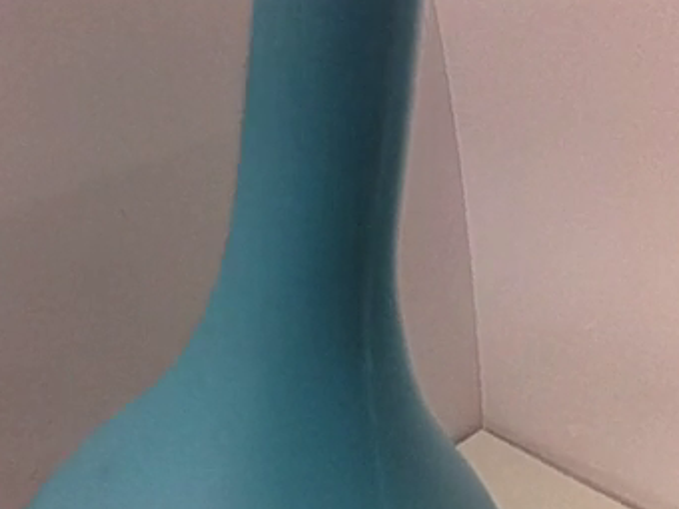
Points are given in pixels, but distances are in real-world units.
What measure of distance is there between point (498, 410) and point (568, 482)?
0.15 metres

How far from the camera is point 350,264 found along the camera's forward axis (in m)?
0.06

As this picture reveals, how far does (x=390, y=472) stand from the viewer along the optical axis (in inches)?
2.62

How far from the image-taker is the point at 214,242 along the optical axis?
2.134 ft

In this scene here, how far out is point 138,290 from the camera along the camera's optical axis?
61.4cm

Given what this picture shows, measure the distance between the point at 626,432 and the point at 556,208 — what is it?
0.27 m

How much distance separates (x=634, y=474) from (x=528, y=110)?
435 millimetres

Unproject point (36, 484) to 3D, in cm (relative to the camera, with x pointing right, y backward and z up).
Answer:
(-28.5, -58.5, -22.1)

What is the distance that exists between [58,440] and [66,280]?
15.7 centimetres

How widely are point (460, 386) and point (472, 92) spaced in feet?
1.25

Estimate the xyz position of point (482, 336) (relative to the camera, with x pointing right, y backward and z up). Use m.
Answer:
(0.190, -0.895, -0.107)

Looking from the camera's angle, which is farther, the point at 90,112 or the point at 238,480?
the point at 90,112

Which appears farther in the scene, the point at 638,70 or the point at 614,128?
the point at 614,128

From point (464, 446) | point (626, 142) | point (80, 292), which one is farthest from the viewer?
point (464, 446)

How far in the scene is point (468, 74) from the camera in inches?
30.12

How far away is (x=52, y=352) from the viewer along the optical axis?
0.58 metres

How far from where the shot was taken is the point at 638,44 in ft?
1.90

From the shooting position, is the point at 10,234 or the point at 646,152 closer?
the point at 10,234

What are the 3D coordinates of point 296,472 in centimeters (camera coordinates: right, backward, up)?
(-0.4, -6.3, -2.1)

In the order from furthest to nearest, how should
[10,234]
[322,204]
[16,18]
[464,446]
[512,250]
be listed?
[464,446] > [512,250] > [10,234] > [16,18] > [322,204]

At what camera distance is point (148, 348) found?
0.63 metres

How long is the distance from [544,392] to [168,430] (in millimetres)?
824

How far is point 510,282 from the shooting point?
0.82m
